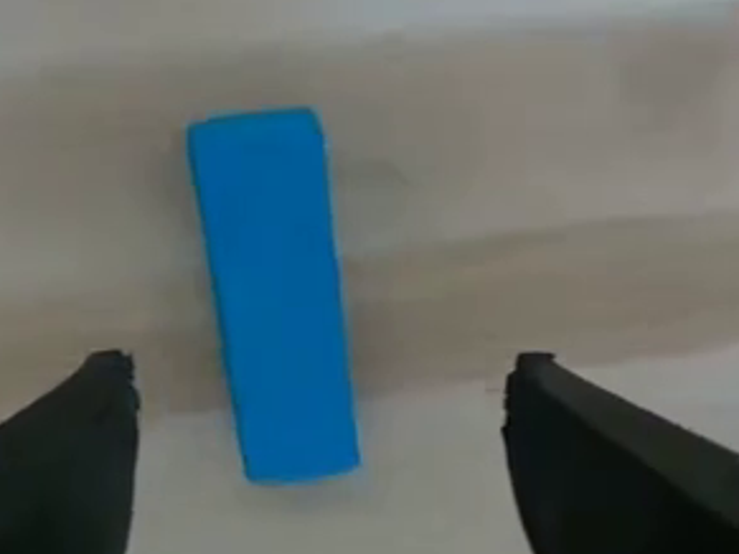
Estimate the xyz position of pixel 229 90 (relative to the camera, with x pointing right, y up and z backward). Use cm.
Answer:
(-2.8, 3.7, -16.2)

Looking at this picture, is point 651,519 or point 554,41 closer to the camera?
point 651,519

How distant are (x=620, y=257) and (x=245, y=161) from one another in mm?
89

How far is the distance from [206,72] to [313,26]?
0.075 ft

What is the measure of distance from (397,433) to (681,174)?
8.5cm

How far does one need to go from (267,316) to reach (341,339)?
0.02 metres

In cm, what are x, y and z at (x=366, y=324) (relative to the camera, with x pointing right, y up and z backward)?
(-0.1, -1.0, -18.5)

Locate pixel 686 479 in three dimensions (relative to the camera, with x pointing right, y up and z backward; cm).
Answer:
(2.7, -1.7, -7.5)

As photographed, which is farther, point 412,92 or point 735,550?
point 412,92

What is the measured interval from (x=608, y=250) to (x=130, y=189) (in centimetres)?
10.5

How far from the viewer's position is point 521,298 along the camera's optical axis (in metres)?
0.19

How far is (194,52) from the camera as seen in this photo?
0.517 ft

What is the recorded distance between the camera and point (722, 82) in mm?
182

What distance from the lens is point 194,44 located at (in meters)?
0.16

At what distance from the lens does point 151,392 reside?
18.1 centimetres

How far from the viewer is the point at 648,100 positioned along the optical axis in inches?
7.11

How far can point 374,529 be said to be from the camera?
0.20 metres

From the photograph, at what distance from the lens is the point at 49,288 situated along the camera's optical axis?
6.61 inches

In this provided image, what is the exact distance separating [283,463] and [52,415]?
0.332 feet

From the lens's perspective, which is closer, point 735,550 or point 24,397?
point 735,550

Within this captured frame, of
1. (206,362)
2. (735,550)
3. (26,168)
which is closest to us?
(735,550)

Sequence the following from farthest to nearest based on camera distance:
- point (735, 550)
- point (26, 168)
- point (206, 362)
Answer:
point (206, 362)
point (26, 168)
point (735, 550)

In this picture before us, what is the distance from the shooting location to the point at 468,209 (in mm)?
181
